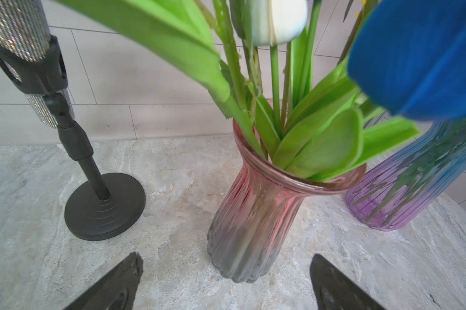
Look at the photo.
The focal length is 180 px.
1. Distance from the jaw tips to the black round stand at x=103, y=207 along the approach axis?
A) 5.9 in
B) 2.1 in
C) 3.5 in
A) 5.9 in
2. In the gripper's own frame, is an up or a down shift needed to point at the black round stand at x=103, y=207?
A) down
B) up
A) down
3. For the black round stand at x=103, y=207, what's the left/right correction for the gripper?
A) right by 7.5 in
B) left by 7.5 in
B) left by 7.5 in
